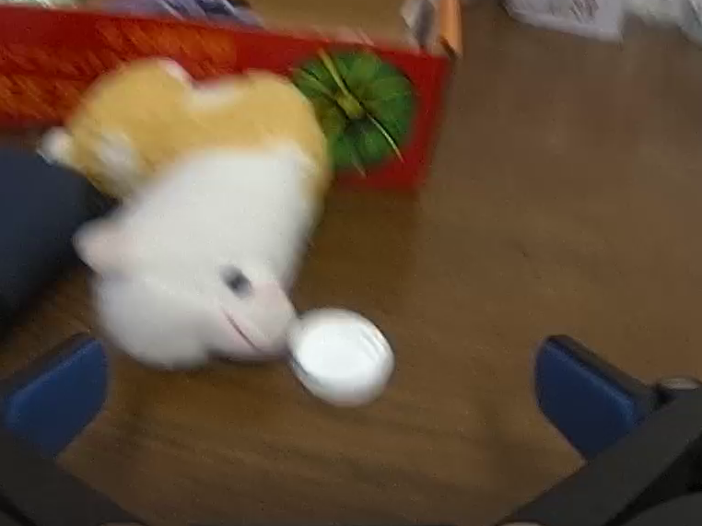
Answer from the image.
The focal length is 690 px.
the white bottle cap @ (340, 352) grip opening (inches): 1.3
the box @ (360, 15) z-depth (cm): 49.7
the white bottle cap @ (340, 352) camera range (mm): 208
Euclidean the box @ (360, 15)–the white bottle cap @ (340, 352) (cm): 33.8
